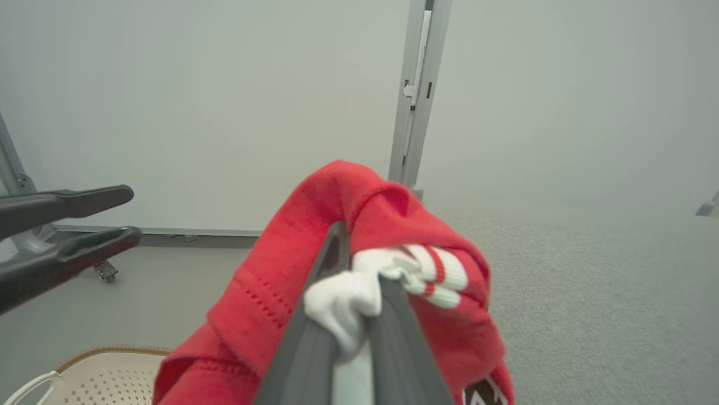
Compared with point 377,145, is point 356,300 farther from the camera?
no

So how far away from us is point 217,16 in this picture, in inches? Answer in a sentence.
The distance between the camera and point 217,16 comes out to 24.4 inches.

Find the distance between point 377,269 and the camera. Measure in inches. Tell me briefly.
The z-distance from the camera to point 377,269 is 3.2 inches.

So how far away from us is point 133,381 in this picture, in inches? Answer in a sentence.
In this image, the depth of point 133,381 is roughly 18.3 inches.

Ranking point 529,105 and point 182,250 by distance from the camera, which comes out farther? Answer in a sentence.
As for point 529,105 and point 182,250, the farther away is point 182,250.

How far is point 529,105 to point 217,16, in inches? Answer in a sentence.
A straight line from point 529,105 to point 217,16 would be 28.7 inches long.

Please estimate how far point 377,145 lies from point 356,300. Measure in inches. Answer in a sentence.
Measured point to point, point 377,145 and point 356,300 are 28.8 inches apart.

